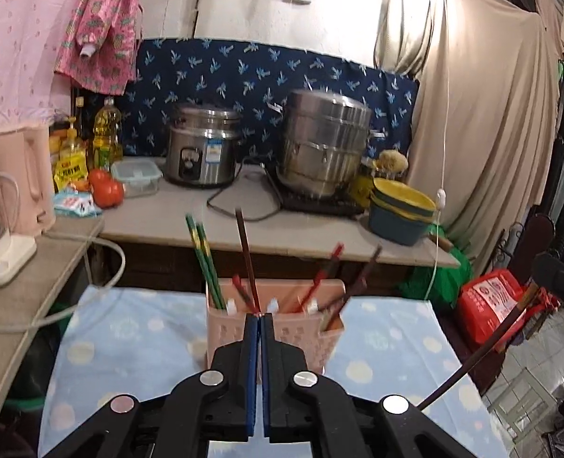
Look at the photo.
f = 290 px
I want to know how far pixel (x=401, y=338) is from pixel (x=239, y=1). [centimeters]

130.4

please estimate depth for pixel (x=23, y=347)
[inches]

9.9

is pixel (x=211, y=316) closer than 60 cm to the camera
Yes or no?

yes

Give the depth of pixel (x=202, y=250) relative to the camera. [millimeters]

334

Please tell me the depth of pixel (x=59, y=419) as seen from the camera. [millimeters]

230

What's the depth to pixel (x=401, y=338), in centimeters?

51.2

